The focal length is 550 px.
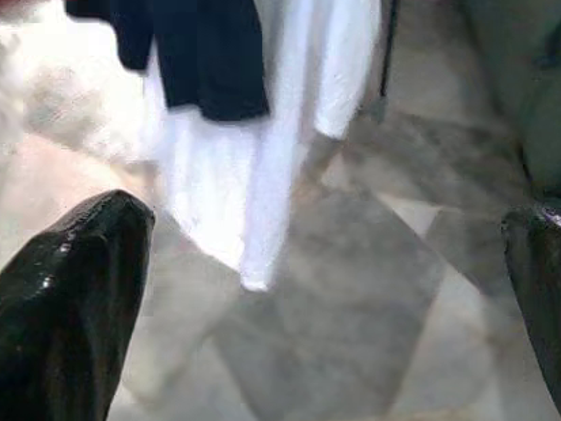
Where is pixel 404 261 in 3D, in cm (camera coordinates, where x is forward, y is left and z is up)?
(96.0, -21.5, -8.9)

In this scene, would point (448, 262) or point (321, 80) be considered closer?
point (321, 80)

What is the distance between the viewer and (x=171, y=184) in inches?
36.49

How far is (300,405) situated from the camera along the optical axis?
79.5 cm

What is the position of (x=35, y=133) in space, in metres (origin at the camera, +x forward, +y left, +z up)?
(1.138, 0.507, 0.159)

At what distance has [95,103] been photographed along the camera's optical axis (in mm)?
1219

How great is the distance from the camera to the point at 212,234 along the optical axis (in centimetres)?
90.5

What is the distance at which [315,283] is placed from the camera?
922mm

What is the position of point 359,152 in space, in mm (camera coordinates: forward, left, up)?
(1150, -164, 120)

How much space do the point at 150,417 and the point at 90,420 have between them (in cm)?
76.1

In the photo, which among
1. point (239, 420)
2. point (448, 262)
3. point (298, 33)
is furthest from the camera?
point (448, 262)

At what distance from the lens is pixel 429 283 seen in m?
0.932

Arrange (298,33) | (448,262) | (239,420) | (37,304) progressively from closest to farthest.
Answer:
(37,304), (298,33), (239,420), (448,262)

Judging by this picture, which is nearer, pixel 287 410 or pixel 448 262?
pixel 287 410

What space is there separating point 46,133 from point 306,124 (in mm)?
682

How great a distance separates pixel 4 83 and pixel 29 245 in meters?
1.350

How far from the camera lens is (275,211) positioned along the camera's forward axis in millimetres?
785

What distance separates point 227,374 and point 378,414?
22.6cm

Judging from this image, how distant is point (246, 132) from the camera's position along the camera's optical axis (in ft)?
2.378

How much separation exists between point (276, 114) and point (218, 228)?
27.2 cm

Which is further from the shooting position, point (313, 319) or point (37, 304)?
point (313, 319)

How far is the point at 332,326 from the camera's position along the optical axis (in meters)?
0.872

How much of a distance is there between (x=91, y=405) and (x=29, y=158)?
1.121m
